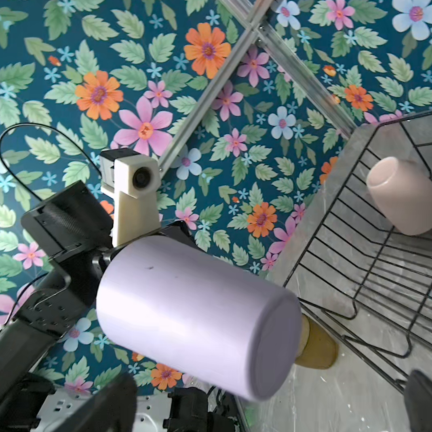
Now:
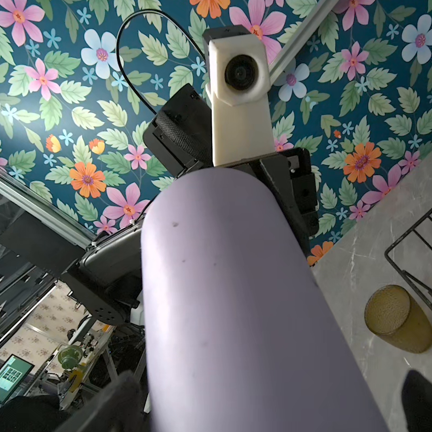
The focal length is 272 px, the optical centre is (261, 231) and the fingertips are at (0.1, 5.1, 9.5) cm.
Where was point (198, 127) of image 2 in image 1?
[85, 213]
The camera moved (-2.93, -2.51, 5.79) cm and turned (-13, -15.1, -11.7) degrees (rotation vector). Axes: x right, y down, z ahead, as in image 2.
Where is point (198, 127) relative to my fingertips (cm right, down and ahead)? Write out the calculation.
In image 1: (85, 213)
Lens distortion: small, but non-square pixels can throw off triangulation
Depth by eye: about 24.6 cm
Right of the camera: about -5.7 cm
Down from the camera: about -8.7 cm
From the fingertips = (right, down, depth) - fingertips = (-5.7, -8.7, 24.6) - (0.1, 5.1, 9.5) = (-5.8, -13.8, 15.1) cm
Between the fingers? no
